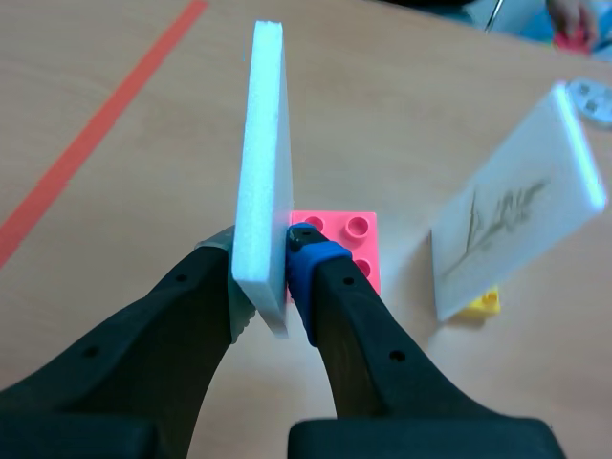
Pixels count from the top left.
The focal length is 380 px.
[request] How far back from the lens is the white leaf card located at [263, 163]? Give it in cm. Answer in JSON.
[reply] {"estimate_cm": 8.0}
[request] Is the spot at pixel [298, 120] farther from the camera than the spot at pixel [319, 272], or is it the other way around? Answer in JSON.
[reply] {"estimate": "spot at pixel [298, 120]"}
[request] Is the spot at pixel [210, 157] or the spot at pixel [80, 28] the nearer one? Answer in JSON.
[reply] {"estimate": "spot at pixel [210, 157]"}
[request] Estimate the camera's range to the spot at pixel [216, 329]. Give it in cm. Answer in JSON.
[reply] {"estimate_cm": 10.3}
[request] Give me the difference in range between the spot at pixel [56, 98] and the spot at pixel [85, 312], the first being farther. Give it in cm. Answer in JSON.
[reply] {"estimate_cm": 9.1}
